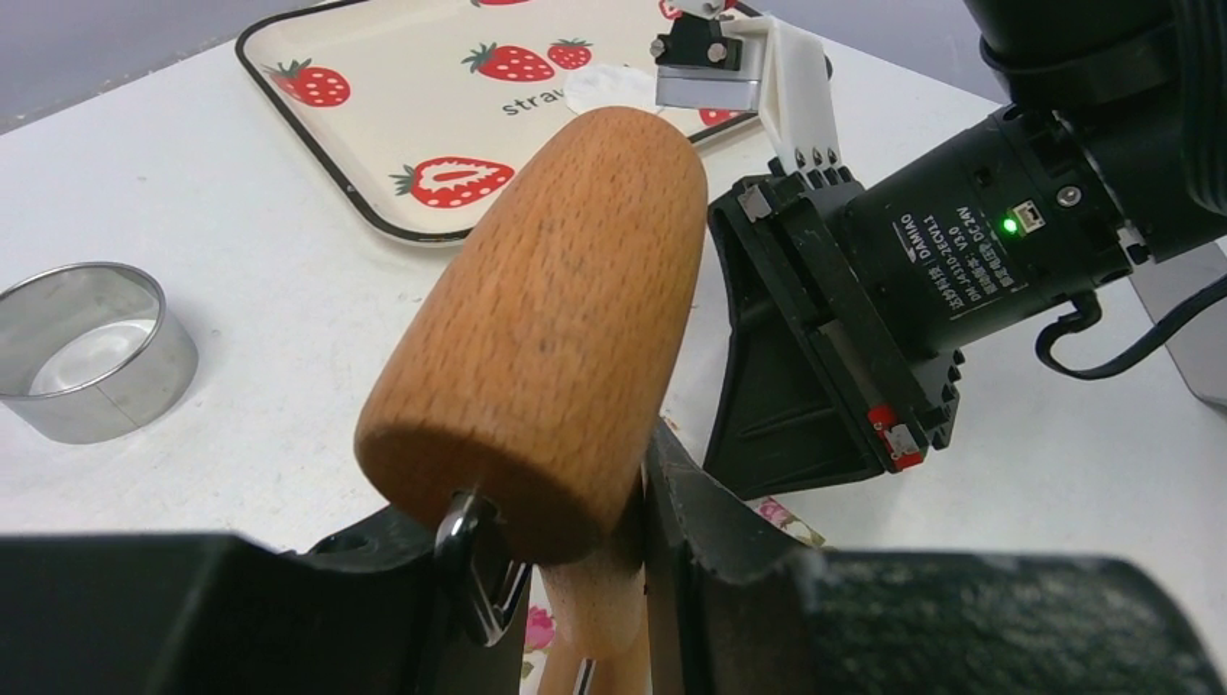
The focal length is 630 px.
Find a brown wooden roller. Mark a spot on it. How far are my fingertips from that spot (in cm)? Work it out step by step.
Where the fingertips would meet: at (588, 427), depth ≈ 14.9 cm
Brown wooden roller: at (508, 413), depth ≈ 6.7 cm
Forward = object depth - fingertip depth = 6.7 - 14.9 = -8.2 cm
Right of the fingertips ≈ -0.6 cm
Down from the fingertips ≈ -1.1 cm
Distance = √(forward² + right² + down²) = √((-8.2)² + (-0.6)² + (-1.1)²) = 8.3 cm
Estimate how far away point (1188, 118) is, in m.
0.13
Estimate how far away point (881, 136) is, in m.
0.43
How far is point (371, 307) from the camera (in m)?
0.31
